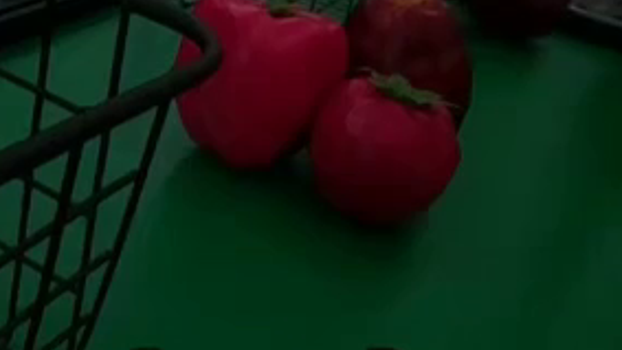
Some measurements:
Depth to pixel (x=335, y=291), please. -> 29.5 cm.
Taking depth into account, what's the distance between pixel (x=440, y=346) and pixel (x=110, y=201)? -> 15.5 cm.
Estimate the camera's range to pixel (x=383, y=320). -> 28.6 cm.
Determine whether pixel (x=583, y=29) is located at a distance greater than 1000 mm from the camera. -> Nope.
